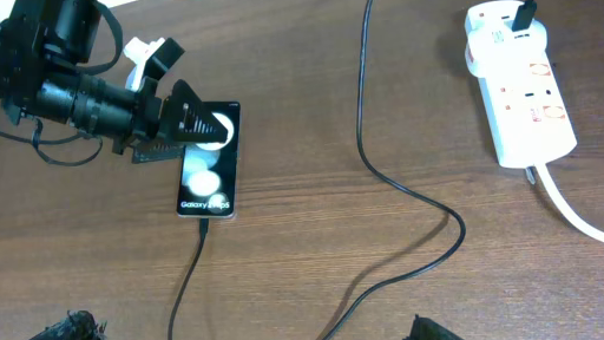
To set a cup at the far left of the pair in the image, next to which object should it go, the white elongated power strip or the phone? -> The phone.
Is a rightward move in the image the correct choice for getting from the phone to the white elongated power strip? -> Yes.
